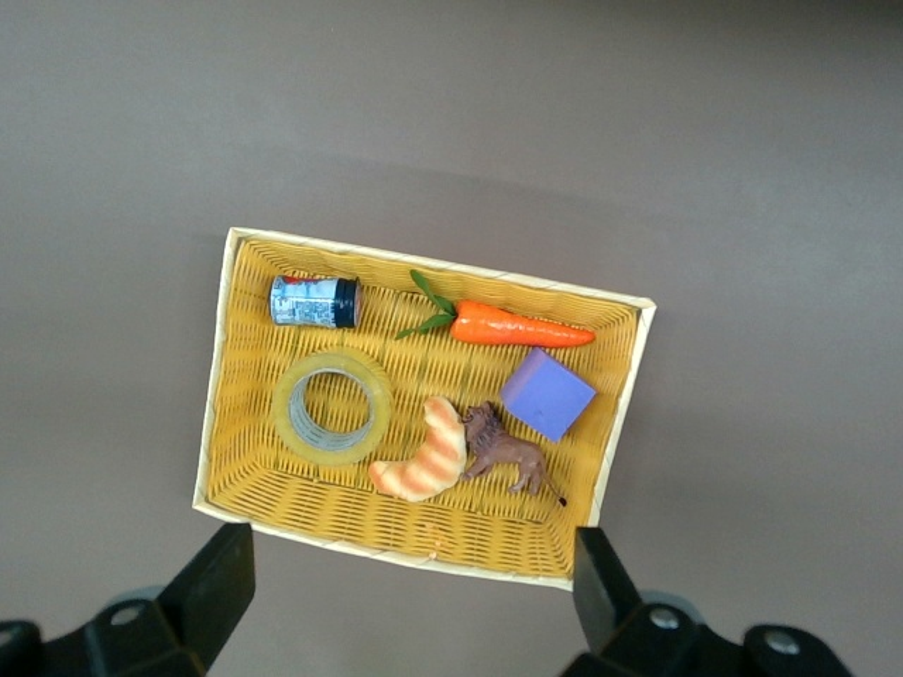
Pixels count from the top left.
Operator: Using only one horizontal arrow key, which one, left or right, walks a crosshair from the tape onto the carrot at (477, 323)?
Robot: Right.
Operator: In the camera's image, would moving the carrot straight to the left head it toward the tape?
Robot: Yes.
